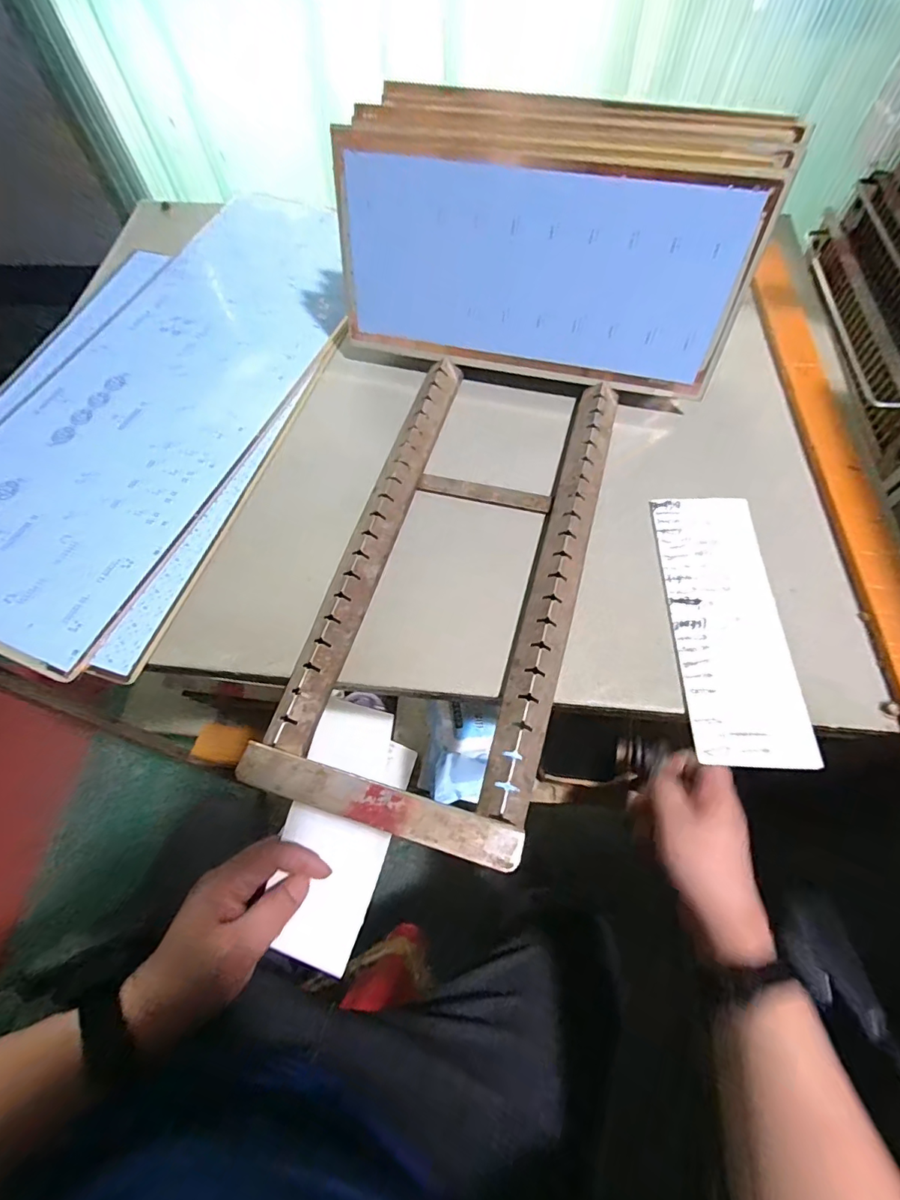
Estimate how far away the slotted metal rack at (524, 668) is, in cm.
38.0
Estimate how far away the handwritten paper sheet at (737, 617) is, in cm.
36.0
